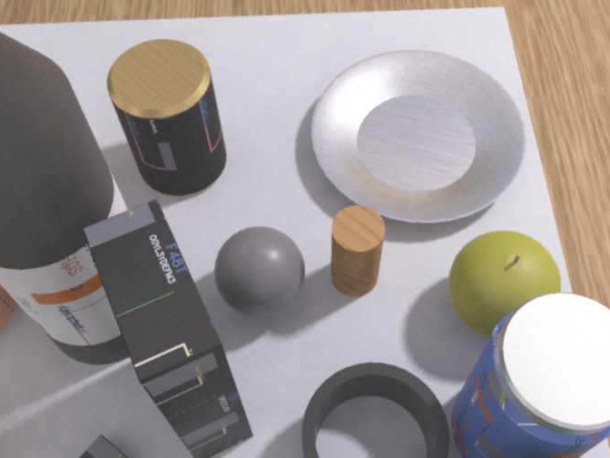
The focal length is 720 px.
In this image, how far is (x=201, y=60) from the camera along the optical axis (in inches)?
20.59

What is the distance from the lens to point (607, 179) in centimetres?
162.0

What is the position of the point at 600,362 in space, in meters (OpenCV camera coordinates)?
(0.151, 0.068, 0.367)

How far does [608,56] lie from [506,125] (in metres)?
1.38

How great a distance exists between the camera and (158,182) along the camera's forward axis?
578 mm

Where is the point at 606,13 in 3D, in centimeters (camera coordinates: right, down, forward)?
(79.1, -56.5, 187.4)

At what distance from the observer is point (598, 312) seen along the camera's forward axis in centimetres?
38.0

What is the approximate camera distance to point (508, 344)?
372 millimetres

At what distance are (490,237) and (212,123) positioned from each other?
22.1 centimetres

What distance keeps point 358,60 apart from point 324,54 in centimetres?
3.2

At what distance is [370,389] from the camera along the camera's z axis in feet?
1.63

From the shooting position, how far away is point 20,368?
527mm

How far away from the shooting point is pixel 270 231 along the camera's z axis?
20.14 inches

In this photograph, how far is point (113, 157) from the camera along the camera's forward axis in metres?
0.62

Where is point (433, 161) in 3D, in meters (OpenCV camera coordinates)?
(0.108, -0.057, 0.603)

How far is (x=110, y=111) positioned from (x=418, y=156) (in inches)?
10.77

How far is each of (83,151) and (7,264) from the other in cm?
7.9

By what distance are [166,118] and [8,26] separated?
0.29 m
